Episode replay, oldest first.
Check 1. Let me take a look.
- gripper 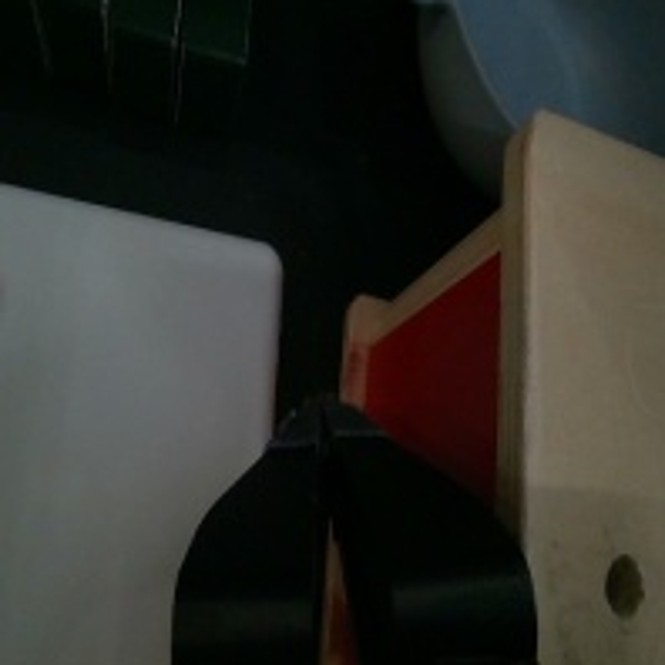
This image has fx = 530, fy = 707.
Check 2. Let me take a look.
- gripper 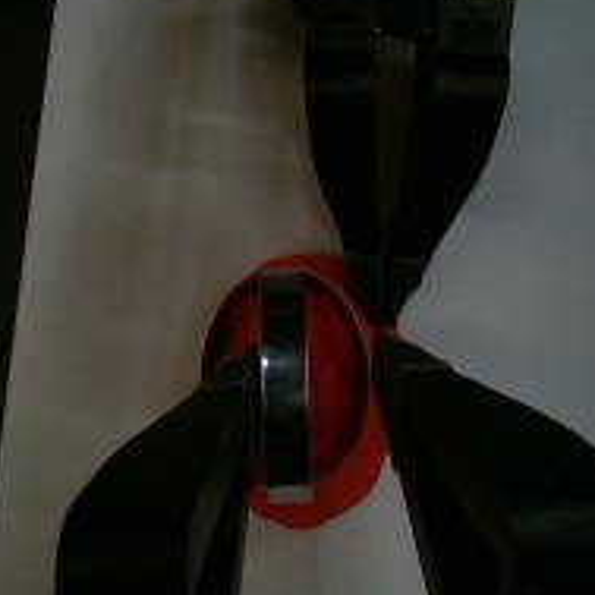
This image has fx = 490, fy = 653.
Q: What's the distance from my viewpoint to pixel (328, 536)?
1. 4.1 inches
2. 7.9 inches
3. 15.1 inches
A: 2
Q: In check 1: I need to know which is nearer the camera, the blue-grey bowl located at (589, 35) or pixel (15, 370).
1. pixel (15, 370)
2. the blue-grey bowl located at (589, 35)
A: 1
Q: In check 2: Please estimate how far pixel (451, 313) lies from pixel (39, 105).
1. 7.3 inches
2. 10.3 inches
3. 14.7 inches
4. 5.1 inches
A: 1
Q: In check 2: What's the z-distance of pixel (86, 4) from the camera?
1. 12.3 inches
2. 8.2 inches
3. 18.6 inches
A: 2
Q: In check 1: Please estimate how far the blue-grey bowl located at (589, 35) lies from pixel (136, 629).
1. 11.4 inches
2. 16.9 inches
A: 1
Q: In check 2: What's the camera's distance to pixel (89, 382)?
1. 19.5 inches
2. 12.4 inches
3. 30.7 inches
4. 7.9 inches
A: 4
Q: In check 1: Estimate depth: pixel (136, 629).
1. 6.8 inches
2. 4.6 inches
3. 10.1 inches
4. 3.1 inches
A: 1
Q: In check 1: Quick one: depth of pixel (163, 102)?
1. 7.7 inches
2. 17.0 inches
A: 1
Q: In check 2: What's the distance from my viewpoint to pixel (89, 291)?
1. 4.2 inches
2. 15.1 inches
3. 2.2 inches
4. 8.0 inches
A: 4
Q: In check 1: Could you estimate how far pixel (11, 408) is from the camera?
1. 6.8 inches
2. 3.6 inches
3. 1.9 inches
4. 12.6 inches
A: 1
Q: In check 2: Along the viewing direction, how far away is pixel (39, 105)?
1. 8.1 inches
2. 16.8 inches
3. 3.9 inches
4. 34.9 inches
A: 1
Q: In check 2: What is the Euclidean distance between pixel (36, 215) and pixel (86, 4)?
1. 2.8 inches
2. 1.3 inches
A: 1
